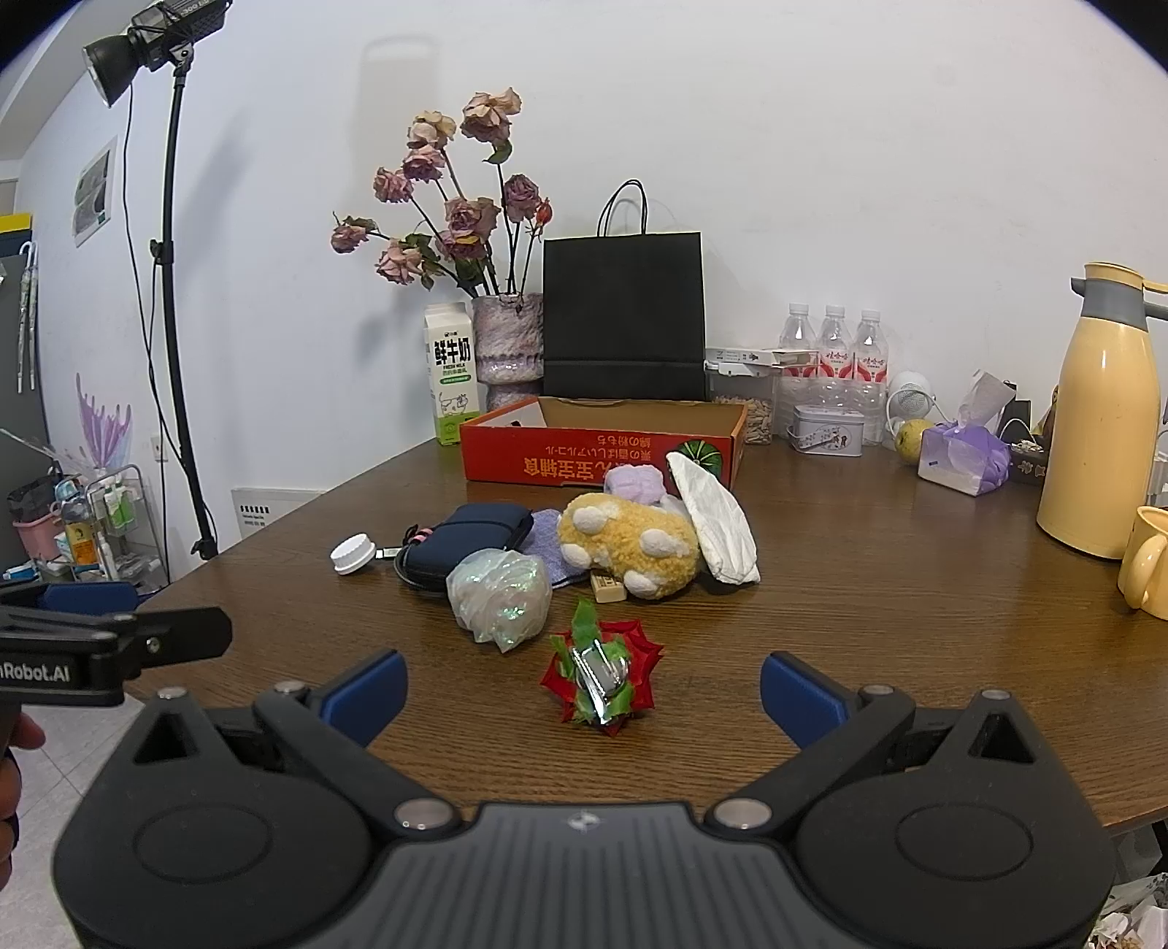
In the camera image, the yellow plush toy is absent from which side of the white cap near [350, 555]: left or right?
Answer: left
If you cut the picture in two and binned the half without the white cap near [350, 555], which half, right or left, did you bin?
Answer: right
